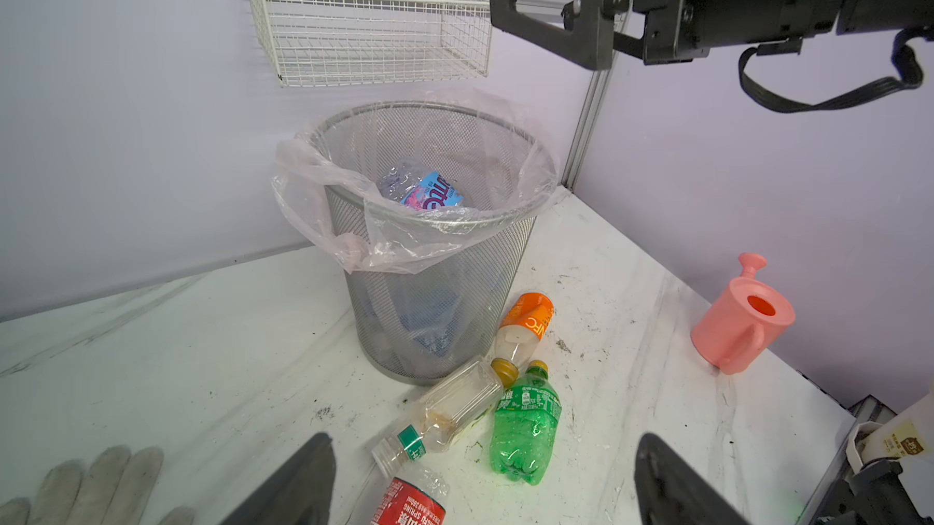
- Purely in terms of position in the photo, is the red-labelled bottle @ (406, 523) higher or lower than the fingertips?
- Lower
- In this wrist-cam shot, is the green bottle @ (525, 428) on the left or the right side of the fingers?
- Right
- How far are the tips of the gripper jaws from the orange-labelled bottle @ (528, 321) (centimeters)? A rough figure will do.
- Around 43 centimeters
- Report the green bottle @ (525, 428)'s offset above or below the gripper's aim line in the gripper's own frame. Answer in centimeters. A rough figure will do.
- 27 centimeters down
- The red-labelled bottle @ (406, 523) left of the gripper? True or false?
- True
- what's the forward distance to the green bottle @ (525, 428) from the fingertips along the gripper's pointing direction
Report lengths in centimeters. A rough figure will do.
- Around 22 centimeters
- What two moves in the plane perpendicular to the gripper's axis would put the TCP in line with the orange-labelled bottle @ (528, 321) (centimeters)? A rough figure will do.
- 6 centimeters right, then 23 centimeters down
